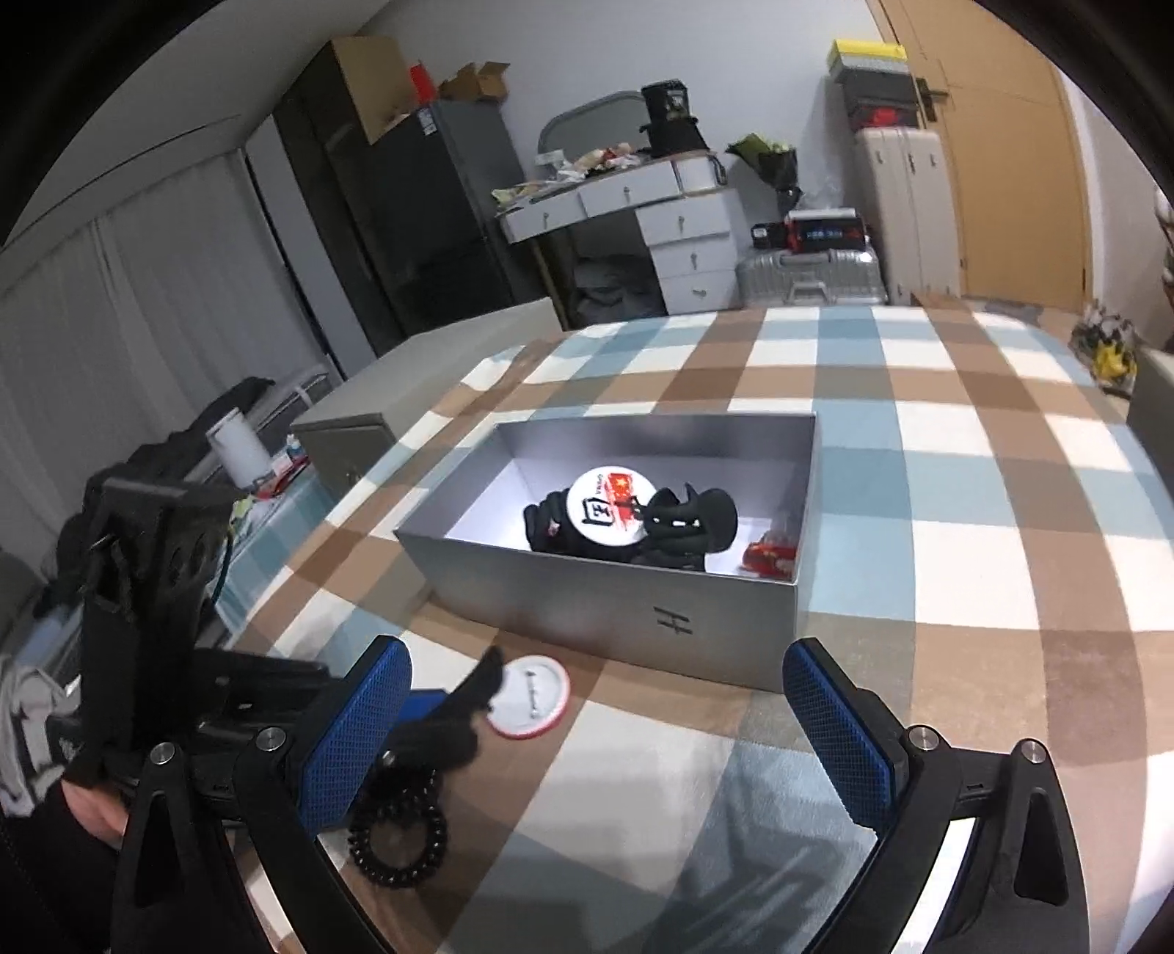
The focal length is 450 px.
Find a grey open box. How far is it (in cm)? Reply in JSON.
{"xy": [601, 610], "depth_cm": 16.3}
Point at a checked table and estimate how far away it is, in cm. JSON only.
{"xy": [953, 514], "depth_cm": 18.0}
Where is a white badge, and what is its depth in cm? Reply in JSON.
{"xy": [529, 694], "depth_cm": 18.4}
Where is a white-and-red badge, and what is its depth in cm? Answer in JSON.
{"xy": [604, 507], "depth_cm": 20.4}
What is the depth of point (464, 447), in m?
0.418
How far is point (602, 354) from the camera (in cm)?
50.3
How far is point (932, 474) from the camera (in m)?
0.205
